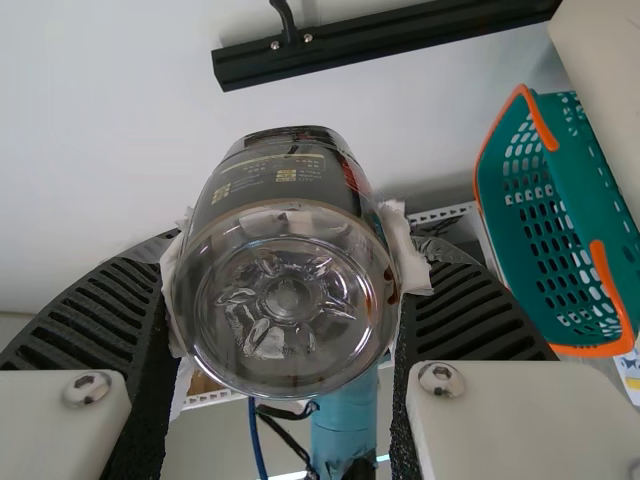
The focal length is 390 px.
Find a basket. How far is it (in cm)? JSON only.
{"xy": [563, 230], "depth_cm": 69.7}
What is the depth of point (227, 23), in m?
0.491
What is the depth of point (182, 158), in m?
0.765
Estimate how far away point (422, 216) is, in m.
1.156
